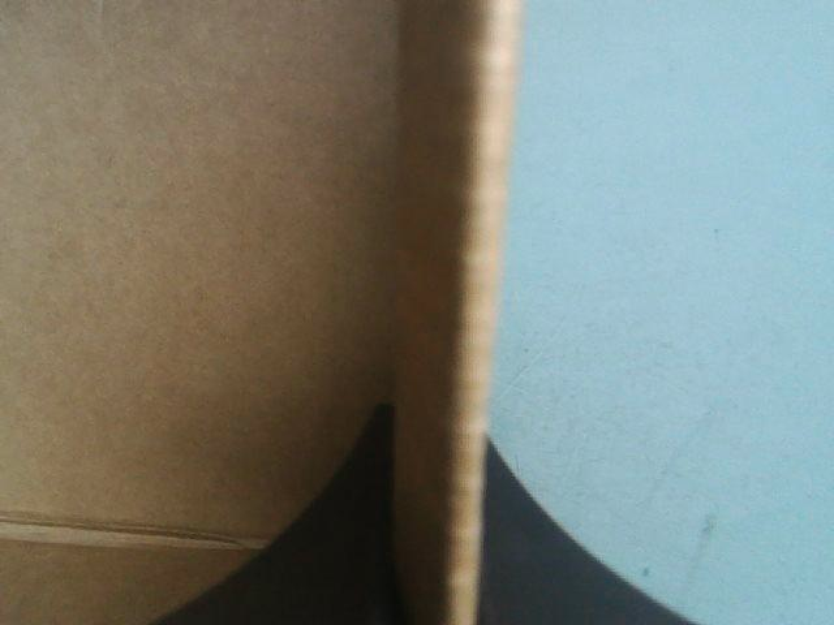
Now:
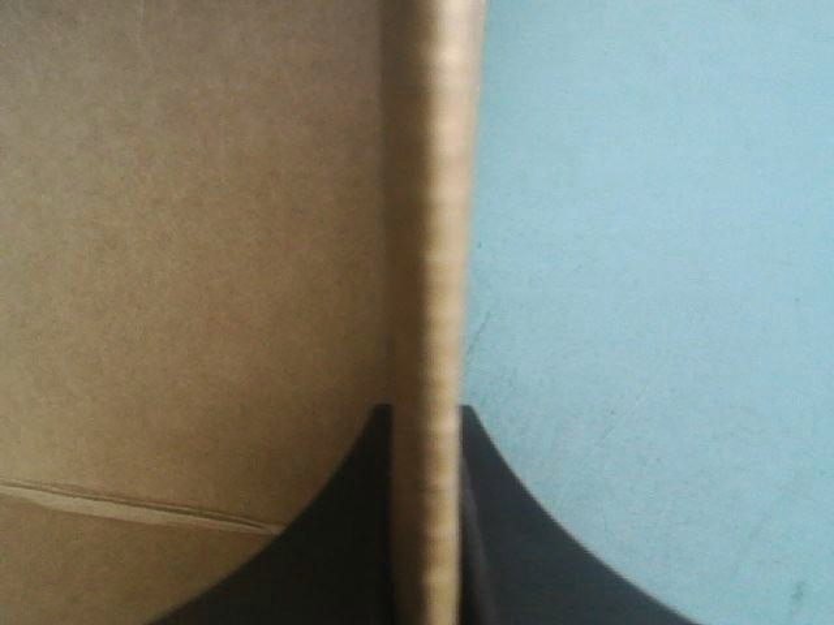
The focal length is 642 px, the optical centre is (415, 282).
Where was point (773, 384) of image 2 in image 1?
[690, 318]
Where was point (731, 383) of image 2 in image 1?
[648, 317]
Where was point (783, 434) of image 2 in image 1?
[698, 368]
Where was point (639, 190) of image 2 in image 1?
[559, 115]
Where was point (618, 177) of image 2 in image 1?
[537, 100]
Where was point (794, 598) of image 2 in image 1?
[704, 531]
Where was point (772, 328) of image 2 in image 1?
[691, 260]
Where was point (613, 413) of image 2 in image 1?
[527, 351]
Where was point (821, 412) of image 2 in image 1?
[737, 345]
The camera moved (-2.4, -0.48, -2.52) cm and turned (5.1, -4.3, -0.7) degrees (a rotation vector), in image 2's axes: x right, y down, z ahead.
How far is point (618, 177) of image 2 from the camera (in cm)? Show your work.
Same point in image 1: (537, 100)
Lens distortion: small
Corrected for the turn = (537, 100) rotated by (-5.1, 4.3, 0.7) degrees = (587, 160)
Parallax in x = 587 - 618 = -31 px
Pixels from centre = 587 - 415 = 172 px
Depth = (focal length · move right - pixels from centre · move ahead) / parallax = (642 · (-2.4) - 172 · (-2.52)) / (-31) = (-1540.8 - (-433.44)) / (-31) = -1107.36 / (-31) = 35.7 cm
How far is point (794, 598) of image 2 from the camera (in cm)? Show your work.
Same point in image 1: (704, 531)
Lens distortion: small
Corrected for the turn = (704, 531) rotated by (-5.1, 4.3, 0.7) degrees = (774, 615)
Parallax in x = 774 - 794 = -20 px
Pixels from centre = 774 - 415 = 359 px
Depth = (focal length · move right - pixels from centre · move ahead) / parallax = (642 · (-2.4) - 359 · (-2.52)) / (-20) = (-1540.8 - (-904.68)) / (-20) = -636.12 / (-20) = 31.8 cm
